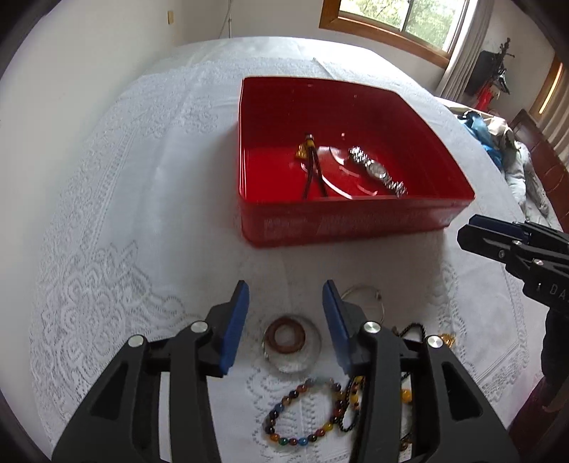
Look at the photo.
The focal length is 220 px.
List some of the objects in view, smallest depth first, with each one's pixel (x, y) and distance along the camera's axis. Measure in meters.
- brown ring: [299, 333]; 0.163 m
- silver wristwatch: [375, 170]; 0.248 m
- red plastic box: [276, 114]; 0.286 m

